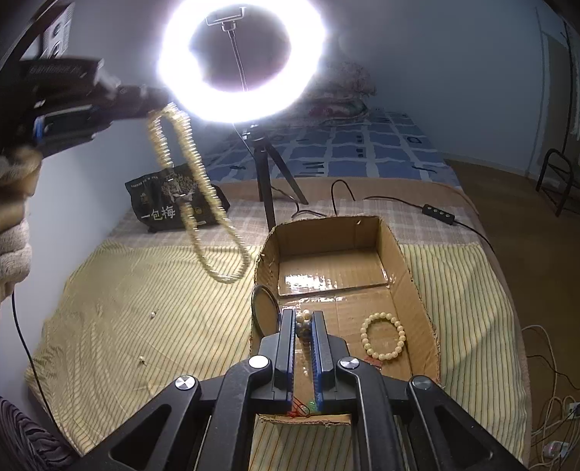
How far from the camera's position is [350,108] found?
97.8 centimetres

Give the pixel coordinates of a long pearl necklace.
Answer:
(193, 180)

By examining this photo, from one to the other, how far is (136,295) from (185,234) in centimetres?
18.0

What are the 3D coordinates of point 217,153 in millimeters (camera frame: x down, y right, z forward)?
(-384, -335, 1016)

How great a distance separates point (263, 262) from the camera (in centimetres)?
31.0

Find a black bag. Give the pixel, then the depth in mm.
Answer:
(166,203), 487 mm

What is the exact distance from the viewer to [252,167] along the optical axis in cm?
74.5

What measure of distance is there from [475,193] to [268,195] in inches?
50.68

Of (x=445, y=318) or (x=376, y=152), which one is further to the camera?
(x=376, y=152)

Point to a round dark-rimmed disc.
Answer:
(264, 310)

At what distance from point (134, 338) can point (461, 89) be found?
197.1 centimetres

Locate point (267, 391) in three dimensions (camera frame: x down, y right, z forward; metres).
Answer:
(0.050, -0.008, 0.064)

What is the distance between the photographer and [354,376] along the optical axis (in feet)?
0.213

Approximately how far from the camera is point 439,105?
1187 millimetres

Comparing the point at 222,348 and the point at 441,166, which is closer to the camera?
the point at 222,348

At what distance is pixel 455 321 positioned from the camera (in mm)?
237

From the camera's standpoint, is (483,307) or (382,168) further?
(382,168)

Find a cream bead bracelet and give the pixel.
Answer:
(383, 335)

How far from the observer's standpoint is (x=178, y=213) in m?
0.494

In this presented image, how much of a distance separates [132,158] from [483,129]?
2055 mm

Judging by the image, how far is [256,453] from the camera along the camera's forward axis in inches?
6.54

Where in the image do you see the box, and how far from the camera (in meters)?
(388, 251), 0.306 meters

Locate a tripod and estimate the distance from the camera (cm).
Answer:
(266, 187), 43.7 cm
